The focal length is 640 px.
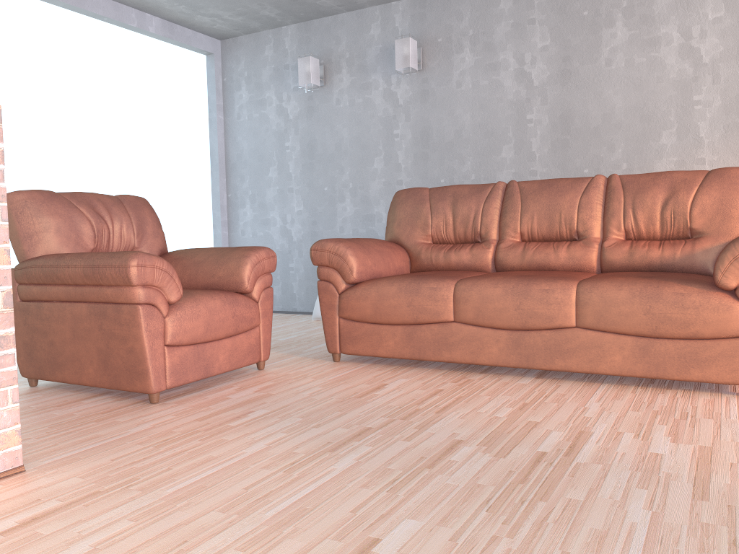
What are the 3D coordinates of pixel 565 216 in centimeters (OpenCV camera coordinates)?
(105, -32, 342)

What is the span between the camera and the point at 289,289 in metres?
5.62

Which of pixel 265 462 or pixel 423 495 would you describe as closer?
pixel 423 495

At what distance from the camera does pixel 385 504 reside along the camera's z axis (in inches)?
62.1

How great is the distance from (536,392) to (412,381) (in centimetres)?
56

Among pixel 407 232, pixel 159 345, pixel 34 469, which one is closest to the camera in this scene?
pixel 34 469

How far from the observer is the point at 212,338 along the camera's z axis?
2859 mm

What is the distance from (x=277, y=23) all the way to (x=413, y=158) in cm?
170

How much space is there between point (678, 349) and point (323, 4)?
3764 millimetres

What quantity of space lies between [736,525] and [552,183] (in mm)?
2397

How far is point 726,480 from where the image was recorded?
1.67 meters

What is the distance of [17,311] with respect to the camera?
9.42ft

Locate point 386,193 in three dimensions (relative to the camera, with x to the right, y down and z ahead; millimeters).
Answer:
(135, -664, 5100)

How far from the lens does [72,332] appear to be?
2.72 m

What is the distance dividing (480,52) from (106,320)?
332 centimetres

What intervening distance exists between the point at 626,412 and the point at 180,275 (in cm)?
217

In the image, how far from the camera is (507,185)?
3704 millimetres

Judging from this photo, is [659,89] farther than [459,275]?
Yes

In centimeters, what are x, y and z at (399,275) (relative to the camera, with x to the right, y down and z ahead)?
(16, -1, 340)

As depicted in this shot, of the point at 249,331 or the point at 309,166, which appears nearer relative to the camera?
the point at 249,331

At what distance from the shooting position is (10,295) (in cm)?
183

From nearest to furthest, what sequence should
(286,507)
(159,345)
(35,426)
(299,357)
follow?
(286,507)
(35,426)
(159,345)
(299,357)

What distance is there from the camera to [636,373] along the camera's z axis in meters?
2.65
